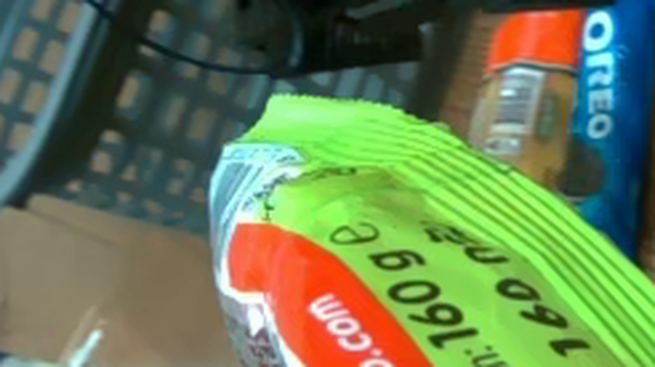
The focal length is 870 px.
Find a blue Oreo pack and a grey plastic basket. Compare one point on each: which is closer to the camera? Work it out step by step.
Blue Oreo pack: pixel (624, 27), depth ≈ 51.0 cm
Grey plastic basket: pixel (73, 118), depth ≈ 44.5 cm
Depths: 44.5 < 51.0
Closer to the camera: grey plastic basket
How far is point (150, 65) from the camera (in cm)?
48.3
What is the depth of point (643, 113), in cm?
50.1
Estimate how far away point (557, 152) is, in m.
0.527
